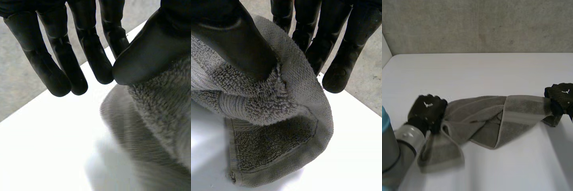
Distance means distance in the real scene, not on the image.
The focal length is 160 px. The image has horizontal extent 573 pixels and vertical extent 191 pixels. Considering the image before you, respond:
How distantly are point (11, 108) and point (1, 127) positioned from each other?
10.8cm

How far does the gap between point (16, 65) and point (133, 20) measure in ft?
1.955

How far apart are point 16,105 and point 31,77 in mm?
135

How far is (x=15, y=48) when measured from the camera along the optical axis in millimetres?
625

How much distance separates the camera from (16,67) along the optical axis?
0.641m

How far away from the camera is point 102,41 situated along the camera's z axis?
756 mm

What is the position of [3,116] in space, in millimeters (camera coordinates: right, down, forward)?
(-376, 86, 662)

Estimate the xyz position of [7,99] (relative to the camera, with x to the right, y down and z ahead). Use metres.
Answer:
(-0.357, 0.016, 0.654)

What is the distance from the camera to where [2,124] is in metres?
0.610

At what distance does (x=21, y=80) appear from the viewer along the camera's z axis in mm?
658

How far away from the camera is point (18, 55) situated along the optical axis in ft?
2.083

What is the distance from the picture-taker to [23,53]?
639mm

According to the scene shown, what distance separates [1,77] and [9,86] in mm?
44

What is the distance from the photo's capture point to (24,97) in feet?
2.220

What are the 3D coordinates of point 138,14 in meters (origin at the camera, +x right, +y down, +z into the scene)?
(0.225, -0.424, 0.800)

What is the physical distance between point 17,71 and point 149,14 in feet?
2.354

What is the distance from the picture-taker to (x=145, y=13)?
2.673 feet

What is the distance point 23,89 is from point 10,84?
5.3cm
